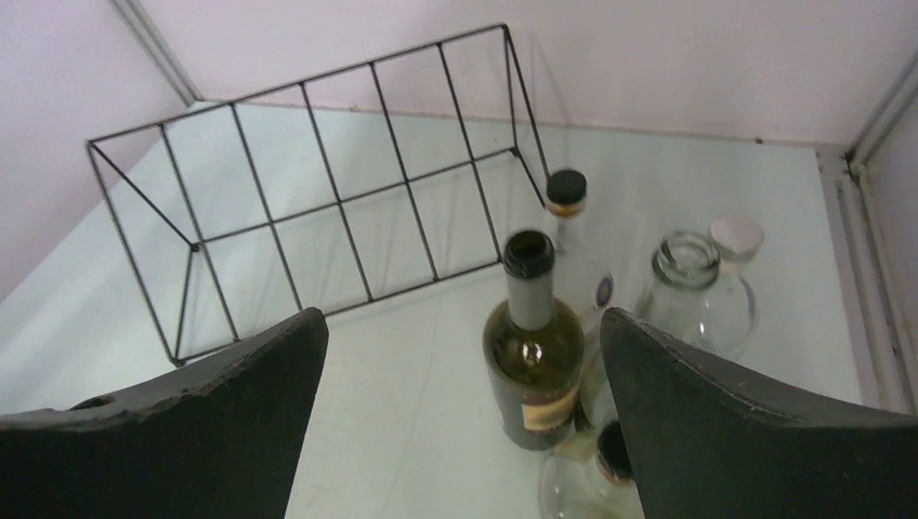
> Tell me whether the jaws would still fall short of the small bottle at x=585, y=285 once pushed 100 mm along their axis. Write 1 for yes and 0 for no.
1
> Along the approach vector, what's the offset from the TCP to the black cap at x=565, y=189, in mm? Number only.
161
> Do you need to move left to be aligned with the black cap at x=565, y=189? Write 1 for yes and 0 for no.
0
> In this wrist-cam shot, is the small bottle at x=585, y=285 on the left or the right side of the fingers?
right
